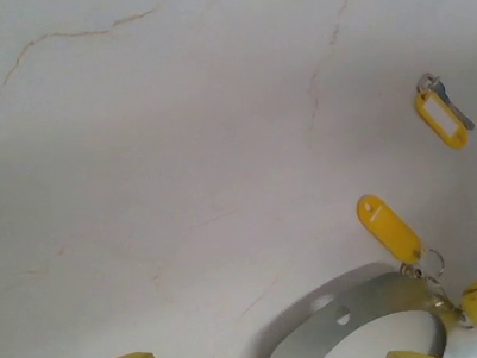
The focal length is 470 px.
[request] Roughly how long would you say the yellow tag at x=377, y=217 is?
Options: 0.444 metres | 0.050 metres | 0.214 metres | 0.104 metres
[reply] 0.050 metres
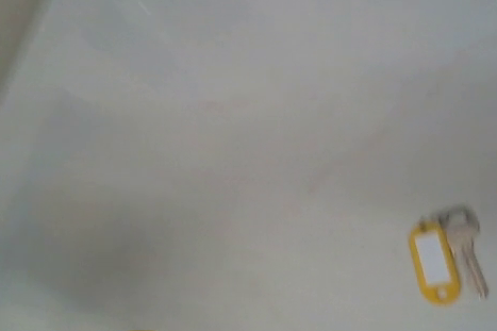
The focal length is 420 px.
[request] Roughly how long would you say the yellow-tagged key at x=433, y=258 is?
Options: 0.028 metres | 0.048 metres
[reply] 0.048 metres
